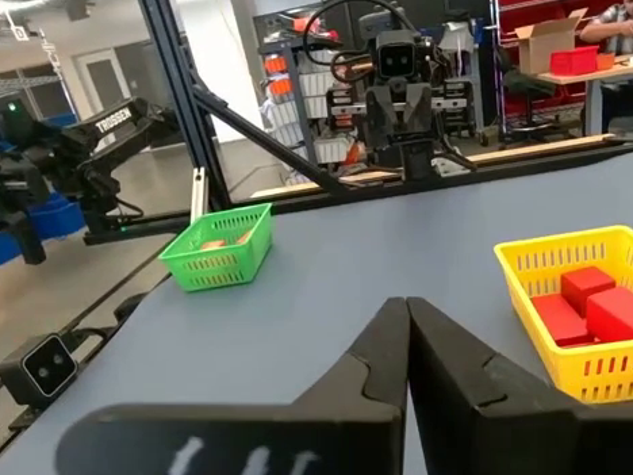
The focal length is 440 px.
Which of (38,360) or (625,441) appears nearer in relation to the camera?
(625,441)

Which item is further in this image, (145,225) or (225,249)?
(145,225)

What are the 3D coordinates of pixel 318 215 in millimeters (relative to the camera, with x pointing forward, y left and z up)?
(695, -5, 34)

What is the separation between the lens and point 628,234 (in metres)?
0.328

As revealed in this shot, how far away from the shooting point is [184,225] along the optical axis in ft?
2.722

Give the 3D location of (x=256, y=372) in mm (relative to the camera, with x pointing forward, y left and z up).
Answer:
(372, 49, -113)

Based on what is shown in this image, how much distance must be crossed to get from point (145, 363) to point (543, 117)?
403.1 centimetres

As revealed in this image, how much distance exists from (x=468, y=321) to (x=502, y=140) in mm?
3521

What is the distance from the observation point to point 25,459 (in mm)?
346

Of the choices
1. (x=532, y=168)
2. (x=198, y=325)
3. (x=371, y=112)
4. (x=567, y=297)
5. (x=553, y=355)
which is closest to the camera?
(x=553, y=355)

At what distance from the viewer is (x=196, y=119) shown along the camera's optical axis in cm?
74.6

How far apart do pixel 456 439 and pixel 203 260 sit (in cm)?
48.1

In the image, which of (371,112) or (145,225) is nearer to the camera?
(371,112)

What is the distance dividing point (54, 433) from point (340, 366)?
0.387 metres

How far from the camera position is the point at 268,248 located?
2.002 feet

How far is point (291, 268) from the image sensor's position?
546 mm

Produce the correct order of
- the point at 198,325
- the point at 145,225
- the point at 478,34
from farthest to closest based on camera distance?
the point at 478,34 → the point at 145,225 → the point at 198,325

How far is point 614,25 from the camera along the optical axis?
2.283 m

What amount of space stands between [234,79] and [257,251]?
343.5cm

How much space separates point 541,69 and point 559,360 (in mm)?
2699

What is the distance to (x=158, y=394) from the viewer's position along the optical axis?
0.378 meters

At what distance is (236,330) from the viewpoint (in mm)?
441

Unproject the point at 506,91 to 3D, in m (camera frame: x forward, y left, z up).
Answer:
(3.350, -1.519, 1.169)
